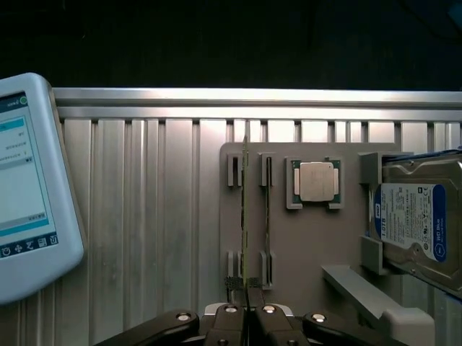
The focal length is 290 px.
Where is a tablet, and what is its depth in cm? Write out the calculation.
Location: (29, 187)
Edge pixels: (42, 77), (42, 287)
Size in pixels = 287 - 77 = 210 px
Real size ≈ 21.9 cm
Distance from the camera = focal length × real size / size in pixels = 290 × 21.9 / 210 = 30.2 cm
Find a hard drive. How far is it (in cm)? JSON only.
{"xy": [415, 216], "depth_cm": 23.8}
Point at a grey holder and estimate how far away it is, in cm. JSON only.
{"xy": [303, 244], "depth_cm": 32.1}
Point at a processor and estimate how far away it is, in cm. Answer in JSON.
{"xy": [315, 181], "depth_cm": 30.9}
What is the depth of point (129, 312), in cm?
32.8
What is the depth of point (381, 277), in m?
0.324
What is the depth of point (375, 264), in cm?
29.2
